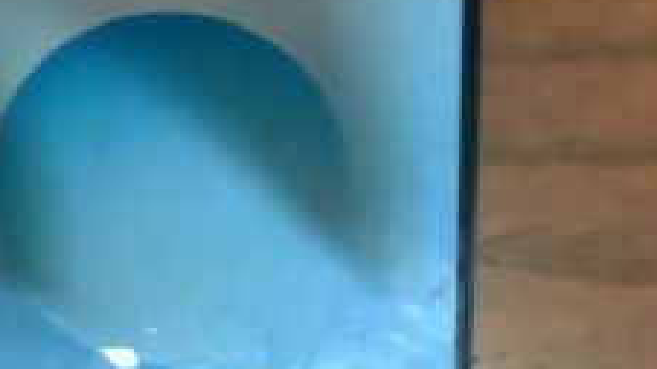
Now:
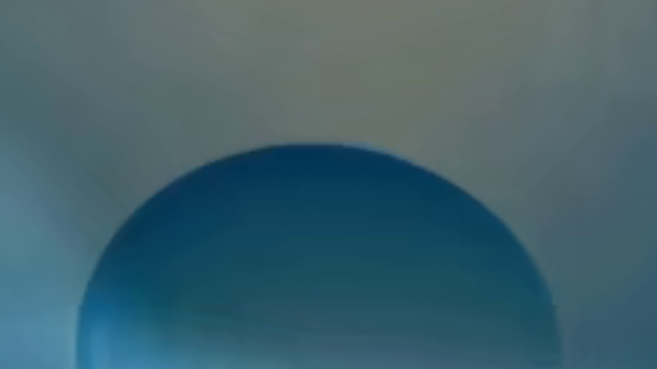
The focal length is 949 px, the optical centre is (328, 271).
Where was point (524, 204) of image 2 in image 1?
[306, 49]
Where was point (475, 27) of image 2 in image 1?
out of view
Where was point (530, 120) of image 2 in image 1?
out of view
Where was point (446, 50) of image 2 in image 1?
out of view
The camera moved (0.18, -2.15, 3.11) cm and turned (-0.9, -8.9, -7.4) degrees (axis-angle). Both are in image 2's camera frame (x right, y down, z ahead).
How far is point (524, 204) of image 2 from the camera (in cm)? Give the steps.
Same point in image 1: (306, 49)
Lens distortion: small
Without the rotation = (306, 49) rotated by (0.9, 8.9, 7.4) degrees = (484, 39)
Disparity in y = 39 − 204 = -165 px
Pixels from centre = 39 − 271 = -232 px
Depth = (focal length × move down − pixels from centre × move ahead) ÷ disparity = (949 × (-2.15) − (-232) × 3.11) ÷ (-165) = (-2040.35 − (-721.52)) ÷ (-165) = -1318.83 ÷ (-165) = 8.0 cm
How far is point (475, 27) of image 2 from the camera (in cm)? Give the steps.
Same point in image 1: out of view, so can't triangulate
Depth by eye ≈ 7.3 cm
